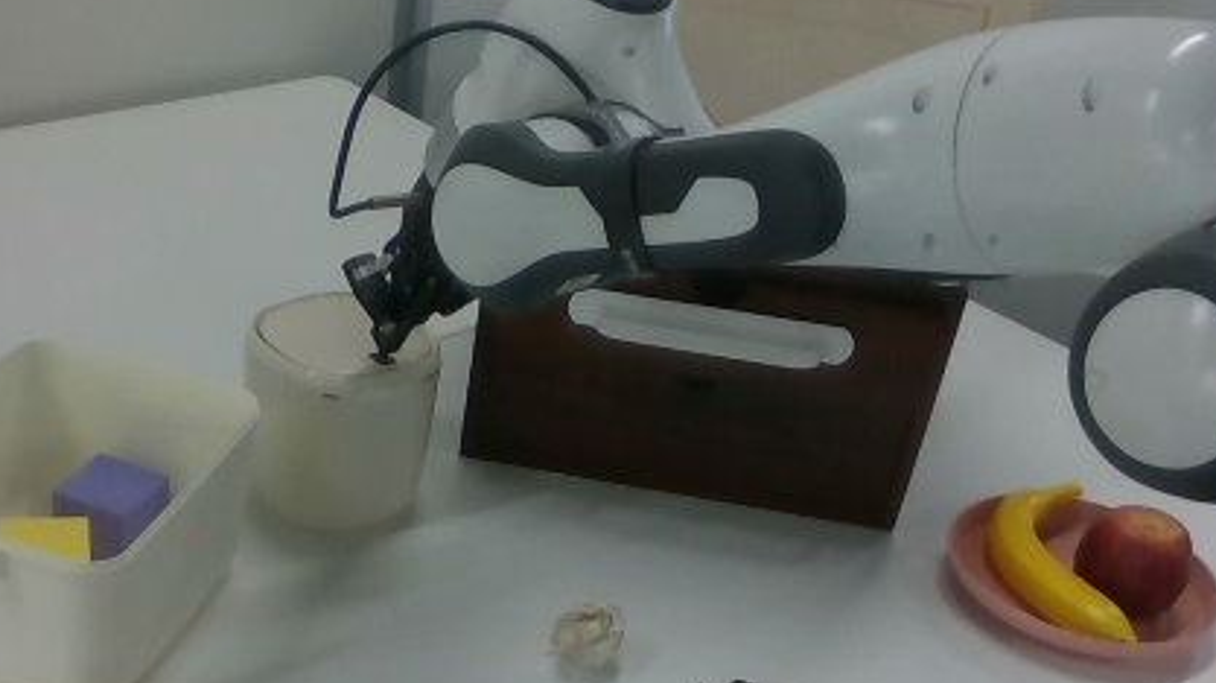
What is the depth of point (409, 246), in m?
1.14
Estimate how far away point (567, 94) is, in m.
0.99
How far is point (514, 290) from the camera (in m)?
0.94
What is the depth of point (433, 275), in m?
1.17
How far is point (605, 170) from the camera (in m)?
0.87
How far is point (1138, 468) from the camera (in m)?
0.68
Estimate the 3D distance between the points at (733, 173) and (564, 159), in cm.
10.9
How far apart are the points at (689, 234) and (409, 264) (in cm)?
33.5
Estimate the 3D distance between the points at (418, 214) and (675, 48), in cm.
21.1
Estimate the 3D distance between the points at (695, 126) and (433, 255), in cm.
21.4
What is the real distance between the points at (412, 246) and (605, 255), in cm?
27.2
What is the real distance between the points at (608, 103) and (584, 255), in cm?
13.6
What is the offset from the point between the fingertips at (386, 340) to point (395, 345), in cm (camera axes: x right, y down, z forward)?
0.6, 0.5, -0.8
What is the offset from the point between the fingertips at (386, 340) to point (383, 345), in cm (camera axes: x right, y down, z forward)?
-0.2, 0.5, -1.0
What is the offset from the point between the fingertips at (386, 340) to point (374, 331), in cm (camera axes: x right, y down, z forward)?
-0.8, -0.5, -1.4
